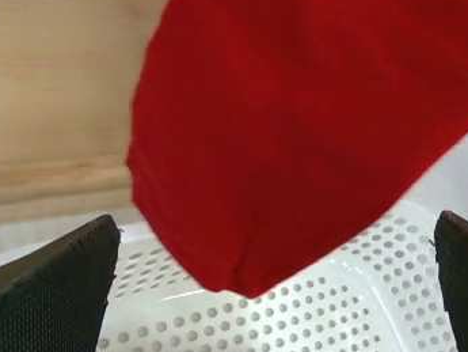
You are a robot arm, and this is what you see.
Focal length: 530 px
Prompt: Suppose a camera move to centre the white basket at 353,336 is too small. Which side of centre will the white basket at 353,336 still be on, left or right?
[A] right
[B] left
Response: [A] right

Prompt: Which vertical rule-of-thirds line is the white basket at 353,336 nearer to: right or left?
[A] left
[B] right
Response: [B] right

